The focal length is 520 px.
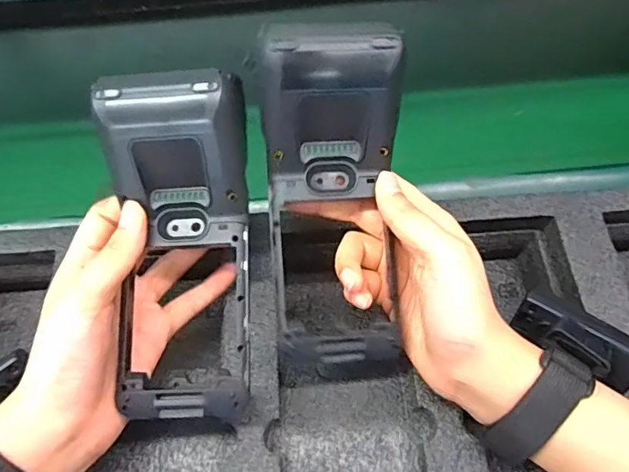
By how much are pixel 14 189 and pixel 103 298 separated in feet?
1.058

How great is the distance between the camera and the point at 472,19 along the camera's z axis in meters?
0.673

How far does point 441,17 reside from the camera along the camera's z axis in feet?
2.176

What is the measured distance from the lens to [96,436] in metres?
0.266

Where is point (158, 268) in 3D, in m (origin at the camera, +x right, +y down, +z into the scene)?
(-0.099, 0.020, 0.327)

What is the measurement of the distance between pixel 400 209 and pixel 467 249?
0.041 m

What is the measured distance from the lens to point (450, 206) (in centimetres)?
36.9

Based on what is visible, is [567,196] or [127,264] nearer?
[127,264]

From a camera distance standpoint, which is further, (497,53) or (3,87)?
(497,53)

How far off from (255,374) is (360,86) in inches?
7.08

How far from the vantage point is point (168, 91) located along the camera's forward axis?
25.9cm

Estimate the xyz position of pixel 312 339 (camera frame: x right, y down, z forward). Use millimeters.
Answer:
(-1, 57, 285)

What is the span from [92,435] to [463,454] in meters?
0.200

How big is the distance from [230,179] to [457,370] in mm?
157

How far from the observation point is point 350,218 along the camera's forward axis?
0.316 meters

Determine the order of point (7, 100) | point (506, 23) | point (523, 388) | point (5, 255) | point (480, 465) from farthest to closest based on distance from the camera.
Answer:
1. point (506, 23)
2. point (7, 100)
3. point (5, 255)
4. point (480, 465)
5. point (523, 388)

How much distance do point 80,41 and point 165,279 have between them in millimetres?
433

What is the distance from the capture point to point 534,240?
1.261 feet

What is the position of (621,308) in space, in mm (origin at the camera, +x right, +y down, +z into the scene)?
(196, 46, 329)

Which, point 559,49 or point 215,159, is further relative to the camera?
point 559,49

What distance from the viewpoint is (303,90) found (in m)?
0.260

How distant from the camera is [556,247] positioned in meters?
0.364

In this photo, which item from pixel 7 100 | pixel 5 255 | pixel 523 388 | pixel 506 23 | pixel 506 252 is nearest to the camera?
pixel 523 388
